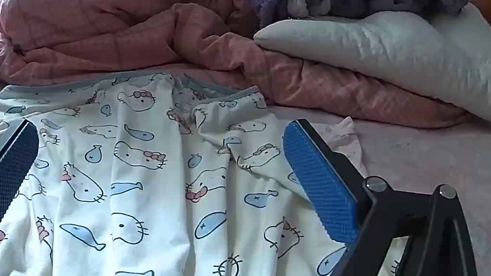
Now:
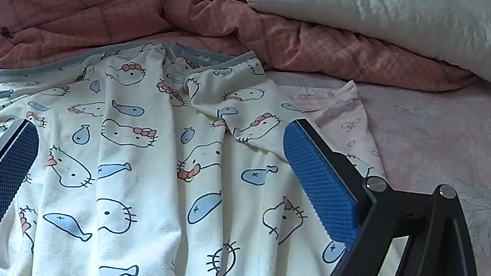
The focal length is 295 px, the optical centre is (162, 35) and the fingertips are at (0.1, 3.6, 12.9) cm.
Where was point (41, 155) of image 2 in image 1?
[55, 168]
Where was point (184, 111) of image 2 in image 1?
[191, 139]
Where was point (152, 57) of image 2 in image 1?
[162, 86]
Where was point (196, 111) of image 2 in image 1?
[202, 139]
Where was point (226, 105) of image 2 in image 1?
[231, 135]
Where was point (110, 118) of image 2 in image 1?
[122, 140]
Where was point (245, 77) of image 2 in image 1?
[249, 110]
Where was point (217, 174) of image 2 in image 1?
[223, 196]
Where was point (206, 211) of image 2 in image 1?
[212, 227]
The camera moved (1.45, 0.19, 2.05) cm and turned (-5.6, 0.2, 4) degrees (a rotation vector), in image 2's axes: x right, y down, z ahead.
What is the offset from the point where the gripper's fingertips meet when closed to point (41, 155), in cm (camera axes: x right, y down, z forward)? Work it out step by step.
In image 1: (55, 168)
Lens distortion: too large to triangulate
Estimated depth: about 21.7 cm
Right of the camera: about -10.1 cm
Down from the camera: about 10.0 cm
Offset = (right, down, depth) - fingertips = (-10.1, 10.0, 21.7) - (0.1, 3.6, 12.9) = (-10.2, 6.4, 8.8) cm
Between the fingers? no
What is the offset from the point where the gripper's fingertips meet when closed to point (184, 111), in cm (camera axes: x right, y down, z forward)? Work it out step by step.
In image 1: (191, 139)
Lens distortion: too large to triangulate
Estimated depth: about 28.3 cm
Right of the camera: about 2.2 cm
Down from the camera: about 7.5 cm
Offset = (right, down, depth) - fingertips = (2.2, 7.5, 28.3) - (0.1, 3.6, 12.9) = (2.1, 3.9, 15.4) cm
Between the fingers? no
